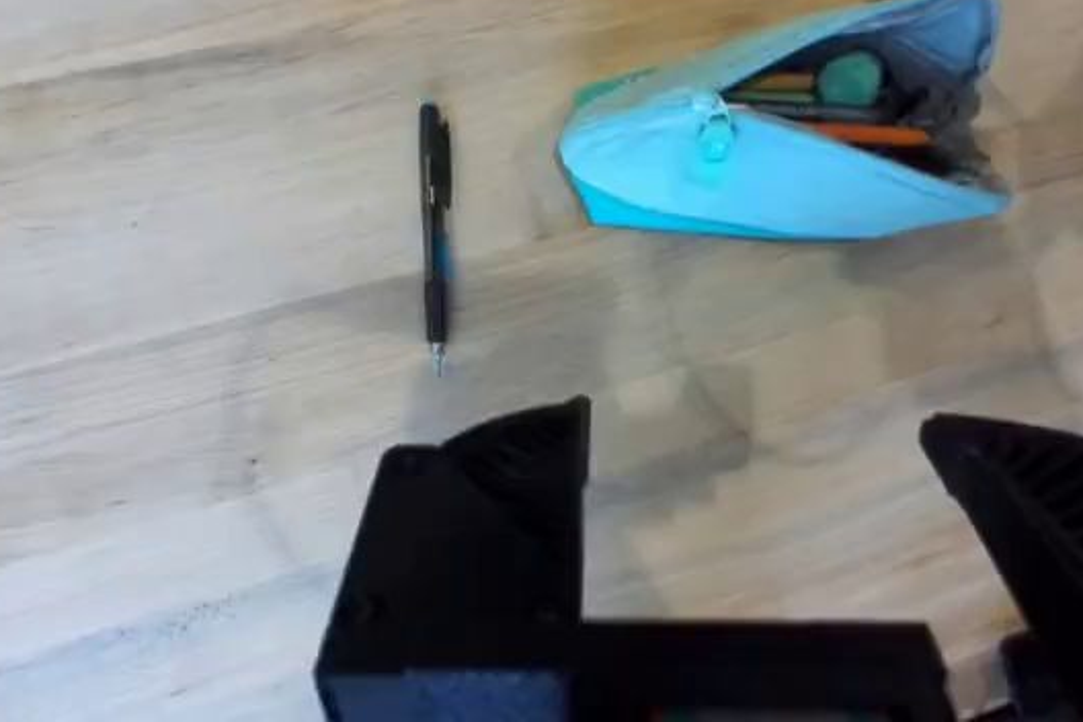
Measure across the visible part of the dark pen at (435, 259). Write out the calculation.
Physical size ≈ 14.2 cm
Opposite edges: (435, 105), (435, 370)
Size in pixels = 370 - 105 = 265 px
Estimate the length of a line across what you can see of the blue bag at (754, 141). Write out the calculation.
Physical size ≈ 23.0 cm
Opposite edges: (570, 178), (977, 98)
Size in pixels = √((977 - 570)² + (178 - 98)²) = 415 px
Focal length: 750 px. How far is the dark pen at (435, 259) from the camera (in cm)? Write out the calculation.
Depth = focal length × physical size / size in pixels = 750 × 14.2 / 265 = 40.2 cm
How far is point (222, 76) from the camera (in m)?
0.388
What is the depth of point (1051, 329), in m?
0.482
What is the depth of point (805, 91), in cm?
42.3
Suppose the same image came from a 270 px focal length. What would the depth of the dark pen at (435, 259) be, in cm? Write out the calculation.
Depth = focal length × physical size / size in pixels = 270 × 14.2 / 265 = 14.5 cm
